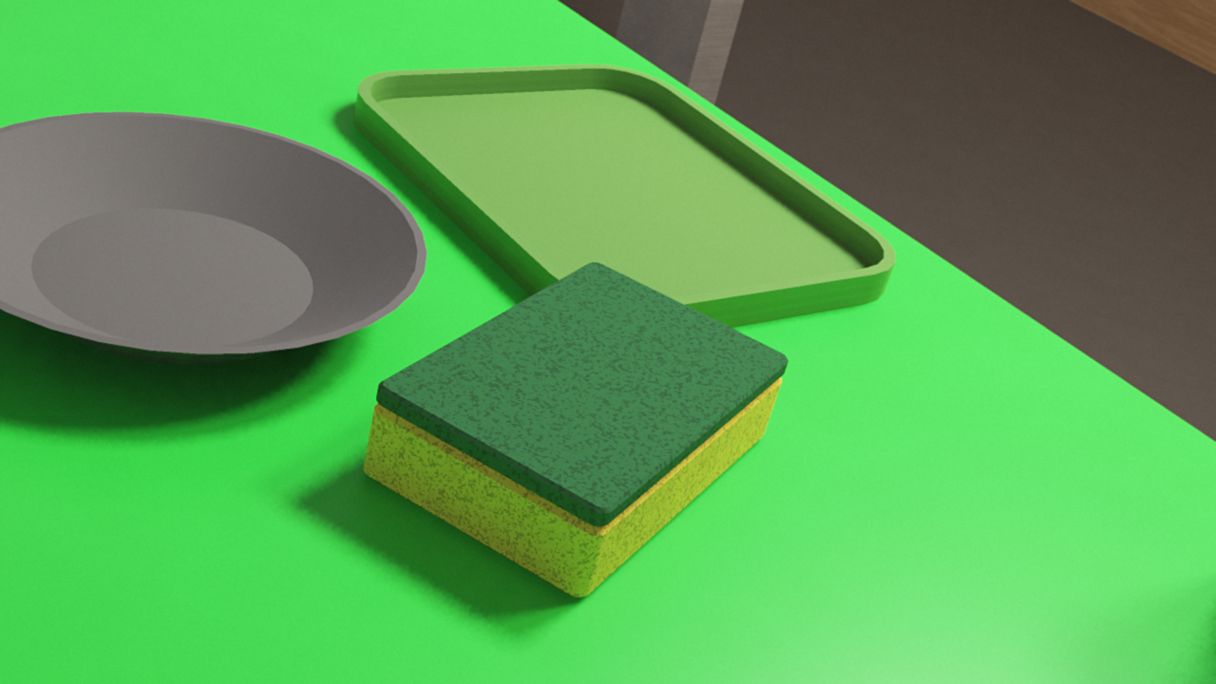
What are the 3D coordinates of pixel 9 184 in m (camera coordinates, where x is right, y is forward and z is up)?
(-0.184, 0.464, 0.048)

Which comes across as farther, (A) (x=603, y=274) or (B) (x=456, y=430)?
(A) (x=603, y=274)

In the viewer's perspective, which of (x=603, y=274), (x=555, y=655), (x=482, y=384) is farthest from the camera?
(x=603, y=274)

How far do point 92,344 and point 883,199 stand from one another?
6.425 feet

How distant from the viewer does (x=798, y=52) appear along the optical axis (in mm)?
2792

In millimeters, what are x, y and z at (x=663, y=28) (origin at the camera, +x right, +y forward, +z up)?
(75, 2028, 421)

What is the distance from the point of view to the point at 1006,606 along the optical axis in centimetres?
41.9

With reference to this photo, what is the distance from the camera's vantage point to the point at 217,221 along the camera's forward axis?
494 millimetres

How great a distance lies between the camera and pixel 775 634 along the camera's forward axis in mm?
386

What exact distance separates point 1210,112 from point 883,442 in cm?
287.2

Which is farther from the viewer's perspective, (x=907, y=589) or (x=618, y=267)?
(x=618, y=267)

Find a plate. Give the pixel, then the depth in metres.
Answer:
(195, 237), 0.482 metres

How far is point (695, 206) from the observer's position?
593 millimetres

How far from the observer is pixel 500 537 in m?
0.384

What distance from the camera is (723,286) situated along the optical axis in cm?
54.0

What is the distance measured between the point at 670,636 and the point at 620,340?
96 millimetres

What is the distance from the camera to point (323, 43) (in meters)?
0.658

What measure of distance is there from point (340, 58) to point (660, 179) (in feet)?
0.499
